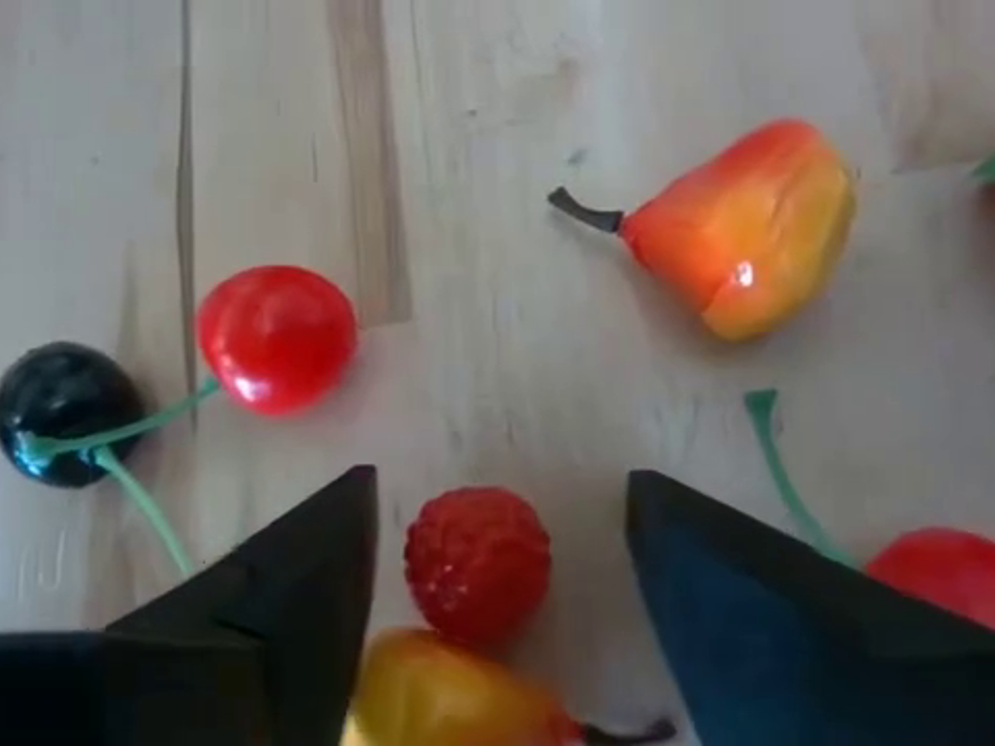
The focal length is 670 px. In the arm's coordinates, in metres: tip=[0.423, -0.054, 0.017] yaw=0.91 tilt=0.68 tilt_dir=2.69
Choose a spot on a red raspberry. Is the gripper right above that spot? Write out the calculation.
Red raspberry: pixel (475, 564)
Where the gripper would land: (505, 496)
Offset right in the image ≈ -0.004 m
Offset up in the image ≈ -0.011 m
Image right, in the arm's axes = (cos(yaw), sin(yaw)) = (cos(0.91), sin(0.91)) = (0.614, 0.790)
Image up, in the arm's axes = (-sin(yaw), cos(yaw)) = (-0.790, 0.614)
Move = offset right * image right + offset up * image up = -0.004 * (0.614, 0.790) + (-0.011) * (-0.790, 0.614) = (0.006, -0.010) m
New position = tip + move = (0.423, -0.054) + (0.006, -0.010) = (0.429, -0.064) m
Length of the move = sqrt(0.006^2 + (-0.010)^2) = 0.012 m
Lined up (within 0.02 m)? 0.012 < 0.02, so yes
